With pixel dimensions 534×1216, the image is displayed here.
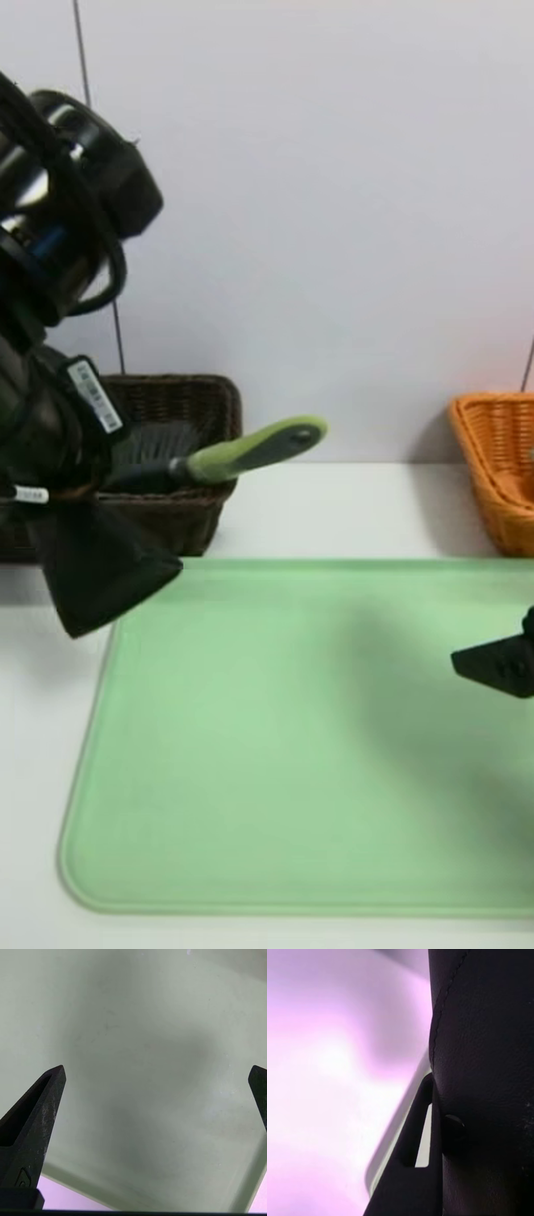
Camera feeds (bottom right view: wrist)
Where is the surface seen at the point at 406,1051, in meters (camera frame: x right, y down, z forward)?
(0.007, -0.031, 0.282)

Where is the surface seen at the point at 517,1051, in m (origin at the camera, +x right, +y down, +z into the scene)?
(0.029, -0.008, 0.066)

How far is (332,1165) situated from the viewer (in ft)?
0.93

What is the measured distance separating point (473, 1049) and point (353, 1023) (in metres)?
0.22

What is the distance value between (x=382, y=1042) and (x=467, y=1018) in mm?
211

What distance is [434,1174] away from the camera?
0.07 metres

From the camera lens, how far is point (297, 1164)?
280 mm

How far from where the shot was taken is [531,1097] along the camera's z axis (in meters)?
0.07

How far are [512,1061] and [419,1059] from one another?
0.22m

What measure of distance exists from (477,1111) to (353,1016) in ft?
0.71

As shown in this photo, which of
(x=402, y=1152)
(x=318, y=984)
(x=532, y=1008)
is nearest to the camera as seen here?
(x=532, y=1008)

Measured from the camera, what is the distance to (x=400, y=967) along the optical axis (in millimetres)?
275

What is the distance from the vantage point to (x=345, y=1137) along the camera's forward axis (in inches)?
11.14

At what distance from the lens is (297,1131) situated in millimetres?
278

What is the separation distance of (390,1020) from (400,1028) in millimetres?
12

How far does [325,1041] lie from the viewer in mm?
274

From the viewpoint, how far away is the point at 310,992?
269 millimetres

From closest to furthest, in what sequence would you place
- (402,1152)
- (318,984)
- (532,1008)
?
(532,1008), (402,1152), (318,984)

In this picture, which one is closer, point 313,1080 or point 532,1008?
point 532,1008

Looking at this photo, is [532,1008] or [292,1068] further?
[292,1068]

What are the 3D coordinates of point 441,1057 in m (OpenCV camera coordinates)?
(0.012, -0.007, 0.082)

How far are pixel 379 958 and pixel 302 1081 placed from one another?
133mm
